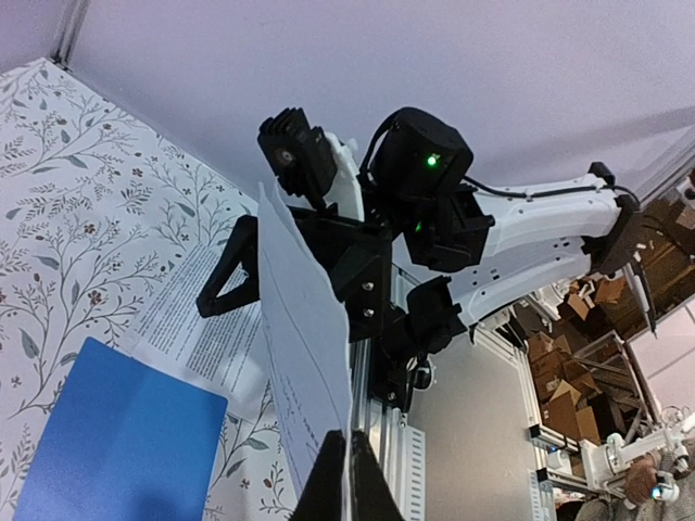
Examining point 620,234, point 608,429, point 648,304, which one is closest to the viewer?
point 620,234

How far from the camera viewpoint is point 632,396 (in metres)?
2.293

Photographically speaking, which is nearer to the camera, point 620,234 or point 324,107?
point 620,234

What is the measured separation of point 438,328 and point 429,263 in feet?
0.563

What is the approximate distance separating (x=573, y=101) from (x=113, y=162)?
707 mm

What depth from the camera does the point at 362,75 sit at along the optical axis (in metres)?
0.513

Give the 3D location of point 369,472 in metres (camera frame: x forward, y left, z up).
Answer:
(0.071, -0.005, -0.047)

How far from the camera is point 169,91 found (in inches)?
21.52

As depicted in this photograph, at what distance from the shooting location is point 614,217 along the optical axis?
346 mm

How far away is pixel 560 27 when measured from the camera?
16.50 inches

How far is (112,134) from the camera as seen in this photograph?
46.1 centimetres

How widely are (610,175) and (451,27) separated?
0.300m

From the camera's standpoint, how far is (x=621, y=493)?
654 millimetres

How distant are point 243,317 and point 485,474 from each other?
0.487 m

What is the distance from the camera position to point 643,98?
455 mm

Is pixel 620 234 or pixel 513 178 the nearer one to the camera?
pixel 620 234

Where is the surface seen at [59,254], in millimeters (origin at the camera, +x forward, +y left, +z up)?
(318, 308, 0)

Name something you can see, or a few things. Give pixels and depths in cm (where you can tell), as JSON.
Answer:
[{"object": "folder", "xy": [119, 433], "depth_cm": 26.5}, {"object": "white sheet", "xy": [300, 347]}]
